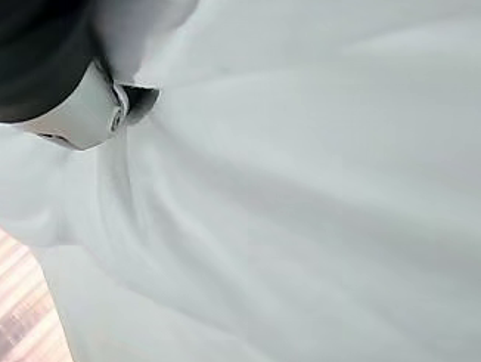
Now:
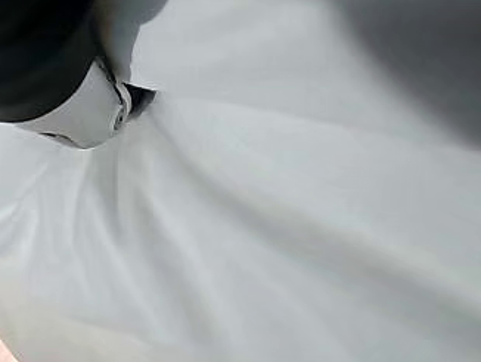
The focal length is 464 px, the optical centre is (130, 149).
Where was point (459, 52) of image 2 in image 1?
out of view
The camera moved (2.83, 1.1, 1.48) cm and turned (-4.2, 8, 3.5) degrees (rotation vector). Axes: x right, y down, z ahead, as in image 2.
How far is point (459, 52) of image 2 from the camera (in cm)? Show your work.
Same point in image 1: out of view, so can't triangulate
Depth ≈ 7.3 cm
